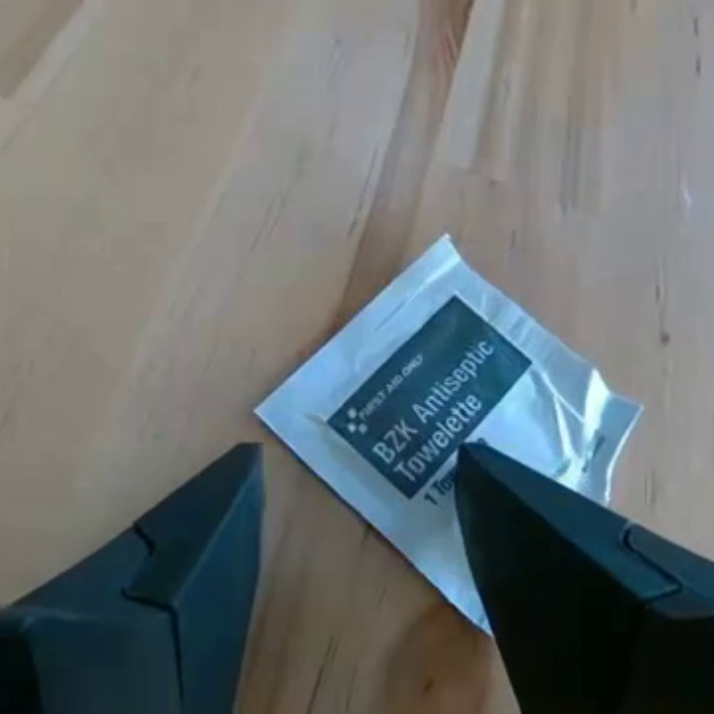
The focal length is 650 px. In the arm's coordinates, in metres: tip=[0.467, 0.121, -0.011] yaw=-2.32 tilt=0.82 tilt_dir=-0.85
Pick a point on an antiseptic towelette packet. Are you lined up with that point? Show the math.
Antiseptic towelette packet: at (449, 421)
Spot straight below the gripper: (369, 468)
Offset right in the image ≈ 0.014 m
Offset up in the image ≈ 0.007 m
Image right, in the arm's axes = (cos(yaw), sin(yaw)) = (cos(-2.32), sin(-2.32)) = (-0.681, -0.732)
Image up, in the arm's axes = (-sin(yaw), cos(yaw)) = (0.732, -0.681)
Move = offset right * image right + offset up * image up = 0.014 * (-0.681, -0.732) + 0.007 * (0.732, -0.681) = (-0.004, -0.015) m
New position = tip + move = (0.467, 0.121) + (-0.004, -0.015) = (0.463, 0.106) m
Length of the move = sqrt((-0.004)^2 + (-0.015)^2) = 0.016 m
Lined up (within 0.02 m)? 0.016 < 0.02, so yes
